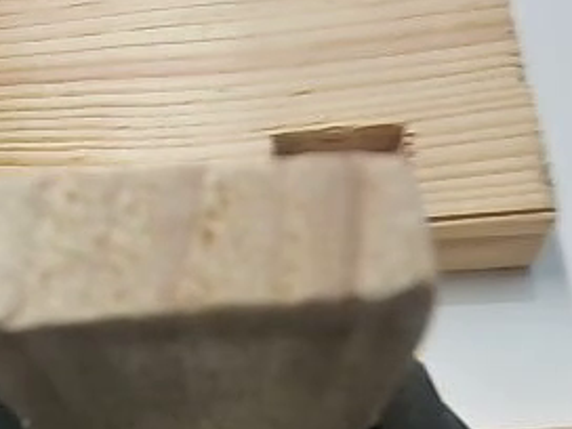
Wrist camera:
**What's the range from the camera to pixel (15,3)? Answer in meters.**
Estimated at 0.19 meters.

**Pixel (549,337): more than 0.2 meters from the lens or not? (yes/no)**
no

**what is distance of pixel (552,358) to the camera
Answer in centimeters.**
17 centimeters from the camera.

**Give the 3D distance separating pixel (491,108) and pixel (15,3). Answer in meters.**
Around 0.14 meters, point to point.

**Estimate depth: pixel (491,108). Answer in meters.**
Looks like 0.17 meters.

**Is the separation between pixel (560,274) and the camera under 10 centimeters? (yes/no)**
no

